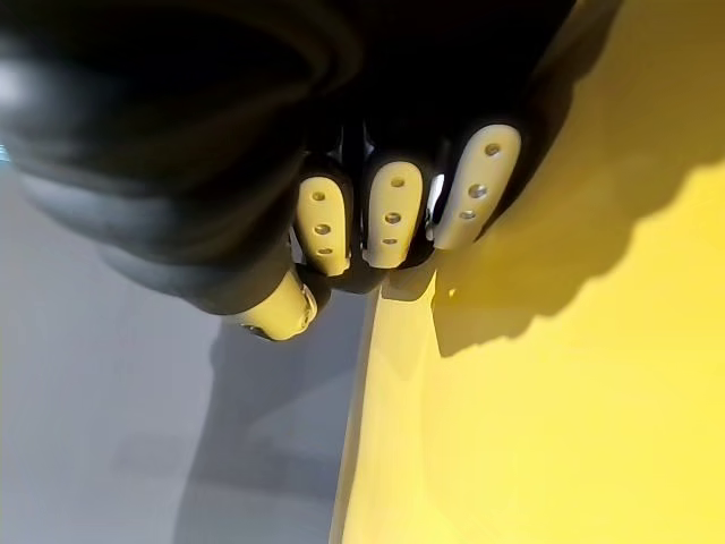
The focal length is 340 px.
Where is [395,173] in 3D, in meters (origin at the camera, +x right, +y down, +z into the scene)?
(0.012, -0.029, 0.089)

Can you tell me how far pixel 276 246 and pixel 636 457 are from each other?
0.281 feet

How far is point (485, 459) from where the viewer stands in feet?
0.362

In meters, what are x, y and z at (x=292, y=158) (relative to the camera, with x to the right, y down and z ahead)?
(-0.011, -0.025, 0.066)

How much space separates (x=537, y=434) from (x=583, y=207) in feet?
0.198

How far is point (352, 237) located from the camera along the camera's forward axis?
0.113 m

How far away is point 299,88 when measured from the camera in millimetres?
58

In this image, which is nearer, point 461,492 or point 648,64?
point 648,64

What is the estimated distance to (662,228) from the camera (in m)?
0.066

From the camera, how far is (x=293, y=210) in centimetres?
7.9

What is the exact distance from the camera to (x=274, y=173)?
0.211 feet

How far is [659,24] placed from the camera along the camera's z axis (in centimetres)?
7.2

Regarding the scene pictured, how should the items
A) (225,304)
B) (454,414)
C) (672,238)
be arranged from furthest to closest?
(454,414) > (225,304) > (672,238)

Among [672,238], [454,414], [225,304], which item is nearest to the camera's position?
[672,238]

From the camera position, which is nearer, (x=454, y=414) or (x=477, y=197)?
(x=477, y=197)

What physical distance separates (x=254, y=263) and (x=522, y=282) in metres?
0.080

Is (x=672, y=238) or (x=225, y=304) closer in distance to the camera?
(x=672, y=238)

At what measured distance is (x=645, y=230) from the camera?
7.0cm

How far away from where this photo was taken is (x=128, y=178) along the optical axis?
2.01 inches

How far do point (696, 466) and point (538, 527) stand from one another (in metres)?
0.044

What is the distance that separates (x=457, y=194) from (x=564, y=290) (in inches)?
1.50

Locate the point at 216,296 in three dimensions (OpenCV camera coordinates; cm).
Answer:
(-3.4, 0.3, 8.6)

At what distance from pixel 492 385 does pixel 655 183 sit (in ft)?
0.236
